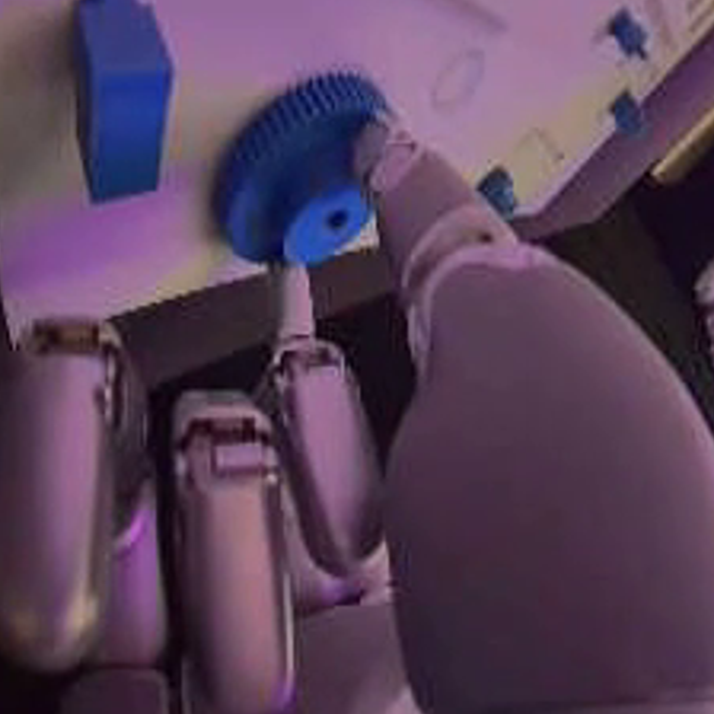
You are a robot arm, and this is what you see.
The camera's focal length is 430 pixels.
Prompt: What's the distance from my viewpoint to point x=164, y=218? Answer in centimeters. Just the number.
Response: 11.5

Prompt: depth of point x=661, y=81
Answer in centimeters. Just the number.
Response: 26.0

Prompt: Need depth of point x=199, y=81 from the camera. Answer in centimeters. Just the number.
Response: 8.5

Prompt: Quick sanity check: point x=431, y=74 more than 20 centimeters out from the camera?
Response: No.

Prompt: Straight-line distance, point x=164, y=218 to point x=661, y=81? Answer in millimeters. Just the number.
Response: 360

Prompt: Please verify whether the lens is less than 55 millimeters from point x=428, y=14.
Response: No.

